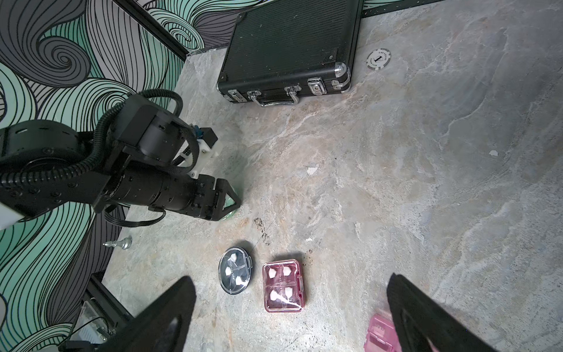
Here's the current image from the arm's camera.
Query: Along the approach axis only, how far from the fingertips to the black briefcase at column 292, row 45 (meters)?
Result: 0.381 meters
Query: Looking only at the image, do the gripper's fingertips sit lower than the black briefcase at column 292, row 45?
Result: yes
